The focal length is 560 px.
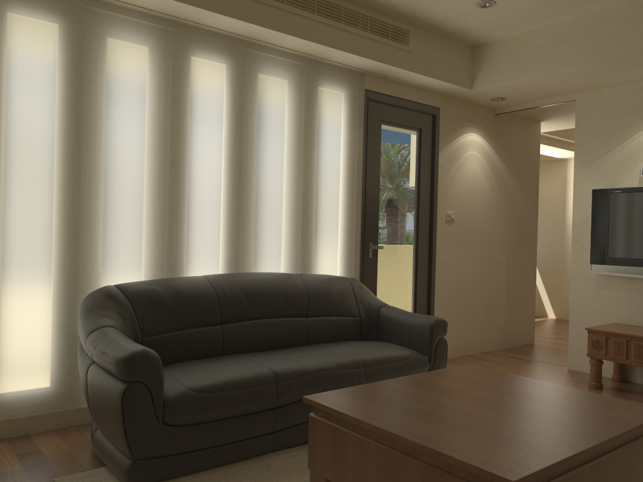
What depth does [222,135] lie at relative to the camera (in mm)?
3928

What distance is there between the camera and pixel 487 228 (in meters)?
5.93

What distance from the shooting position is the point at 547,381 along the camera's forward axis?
4775 mm

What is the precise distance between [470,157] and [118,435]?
436 cm

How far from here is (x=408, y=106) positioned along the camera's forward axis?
16.8 feet

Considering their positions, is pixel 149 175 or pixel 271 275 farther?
pixel 271 275

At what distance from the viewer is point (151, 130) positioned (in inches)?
142

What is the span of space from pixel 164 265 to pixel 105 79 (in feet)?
4.01

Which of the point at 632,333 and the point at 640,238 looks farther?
the point at 640,238

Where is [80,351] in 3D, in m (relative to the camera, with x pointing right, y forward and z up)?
(-1.34, 3.10, -0.62)

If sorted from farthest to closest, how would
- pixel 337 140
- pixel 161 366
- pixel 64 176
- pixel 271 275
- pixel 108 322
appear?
pixel 337 140
pixel 271 275
pixel 64 176
pixel 108 322
pixel 161 366

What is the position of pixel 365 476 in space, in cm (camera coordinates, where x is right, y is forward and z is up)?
(17, 217, -91)

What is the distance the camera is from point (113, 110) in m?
3.46

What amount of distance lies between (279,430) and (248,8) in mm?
2685

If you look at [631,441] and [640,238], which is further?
[640,238]

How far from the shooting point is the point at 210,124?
3869 millimetres

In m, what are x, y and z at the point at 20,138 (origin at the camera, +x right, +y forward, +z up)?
(-1.70, 3.14, 0.58)

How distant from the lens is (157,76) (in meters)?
3.62

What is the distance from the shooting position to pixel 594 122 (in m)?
5.10

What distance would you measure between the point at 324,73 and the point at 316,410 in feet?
9.60

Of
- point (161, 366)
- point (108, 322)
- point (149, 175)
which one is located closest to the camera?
point (161, 366)

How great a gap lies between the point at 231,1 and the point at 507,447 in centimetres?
310

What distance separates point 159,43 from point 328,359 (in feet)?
7.54
